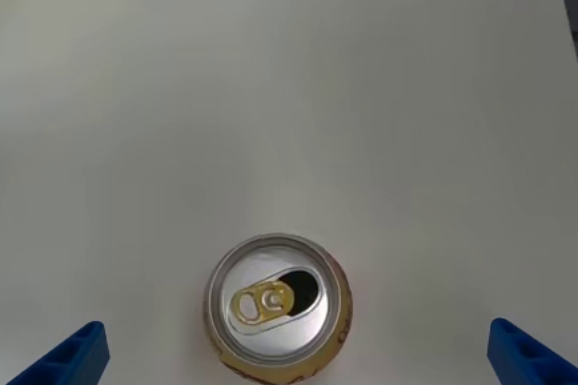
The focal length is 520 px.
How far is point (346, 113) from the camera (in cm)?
39.1
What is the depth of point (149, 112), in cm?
39.6
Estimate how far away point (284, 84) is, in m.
0.403
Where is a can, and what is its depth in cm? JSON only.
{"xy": [269, 309], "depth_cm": 21.5}
